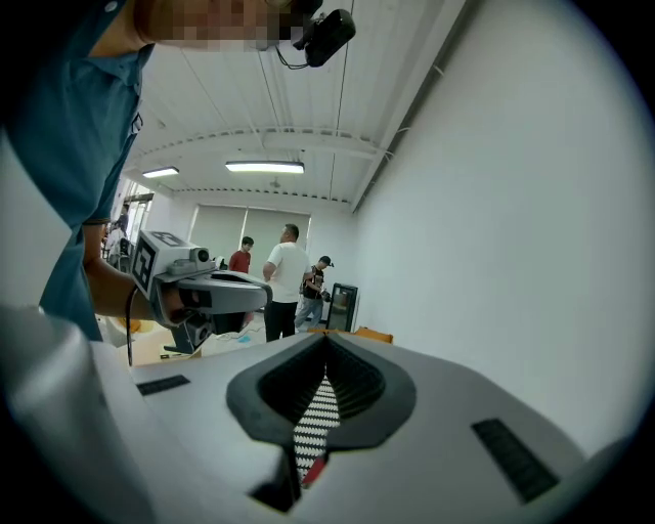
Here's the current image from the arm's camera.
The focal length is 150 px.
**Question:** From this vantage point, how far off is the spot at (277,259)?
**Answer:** 138 cm

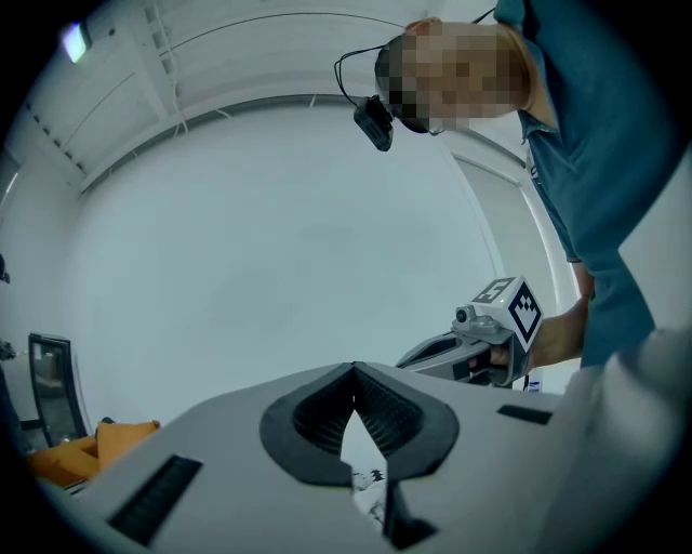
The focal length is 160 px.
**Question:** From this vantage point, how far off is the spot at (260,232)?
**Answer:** 53 cm

